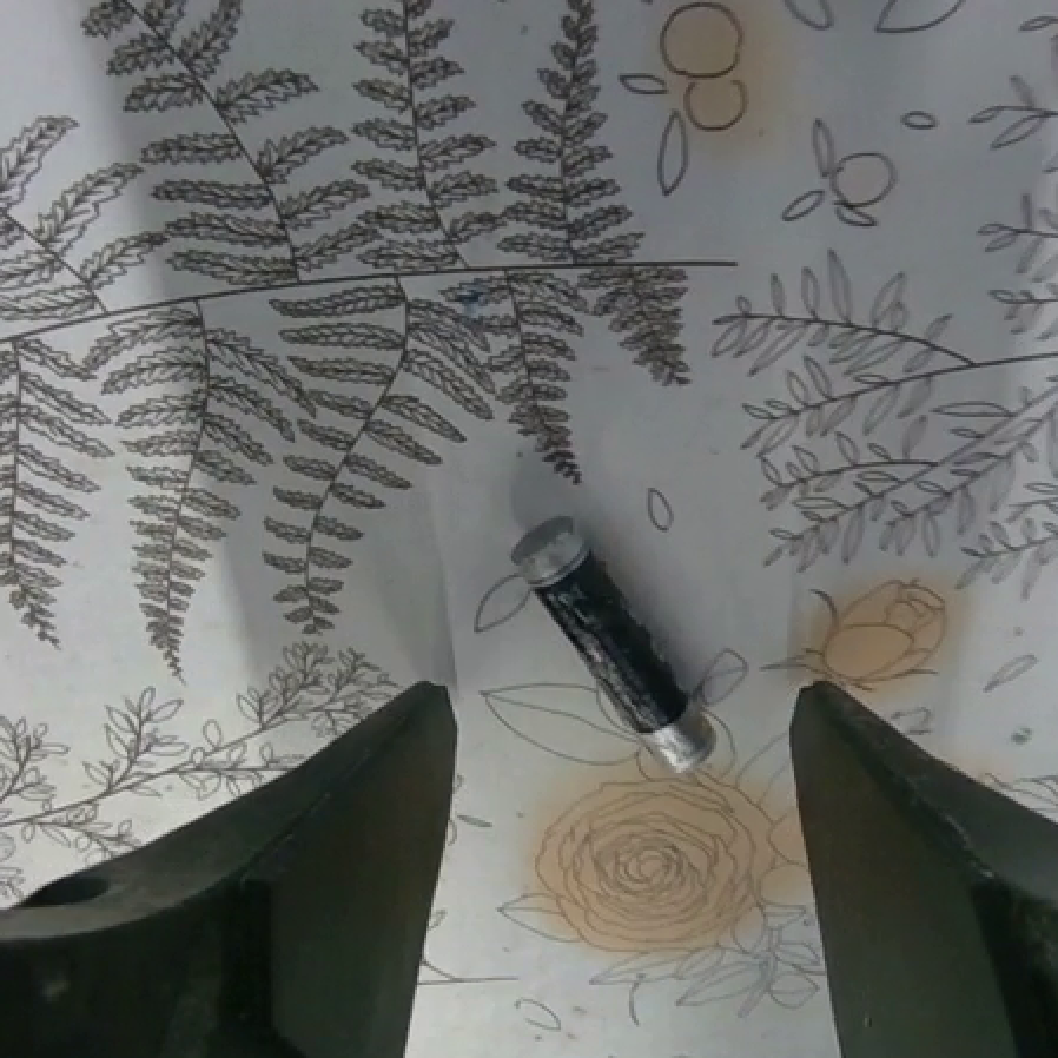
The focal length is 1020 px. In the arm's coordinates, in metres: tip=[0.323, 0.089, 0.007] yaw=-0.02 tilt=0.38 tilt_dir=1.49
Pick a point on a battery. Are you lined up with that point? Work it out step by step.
Battery: at (571, 583)
Going straight down, the gripper lands at: (621, 702)
Error right in the picture ~ -0.006 m
Error up in the picture ~ 0.022 m
Picture right, in the arm's axes = (cos(yaw), sin(yaw)) = (cos(-0.02), sin(-0.02)) = (1.000, -0.020)
Picture up, in the arm's axes = (-sin(yaw), cos(yaw)) = (0.020, 1.000)
Move = error right * picture right + error up * picture up = -0.006 * (1.000, -0.020) + 0.022 * (0.020, 1.000) = (-0.006, 0.022) m
New position = tip + move = (0.323, 0.089) + (-0.006, 0.022) = (0.317, 0.111) m
Length of the move = sqrt((-0.006)**2 + 0.022**2) = 0.023 m
Lined up (within 0.02 m)? 0.023 >= 0.02, so no
